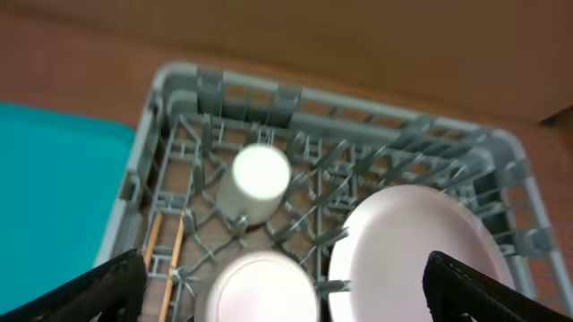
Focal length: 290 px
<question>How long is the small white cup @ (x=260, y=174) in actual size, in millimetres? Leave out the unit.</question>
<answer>83</answer>
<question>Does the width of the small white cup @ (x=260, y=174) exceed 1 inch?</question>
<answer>yes</answer>
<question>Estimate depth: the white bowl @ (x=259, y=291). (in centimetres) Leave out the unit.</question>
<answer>25.2</answer>
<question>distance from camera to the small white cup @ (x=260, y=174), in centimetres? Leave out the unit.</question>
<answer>27.4</answer>
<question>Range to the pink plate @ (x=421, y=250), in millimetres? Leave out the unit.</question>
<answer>271</answer>
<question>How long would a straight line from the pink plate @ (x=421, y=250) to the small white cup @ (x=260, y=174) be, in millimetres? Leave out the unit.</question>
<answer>166</answer>
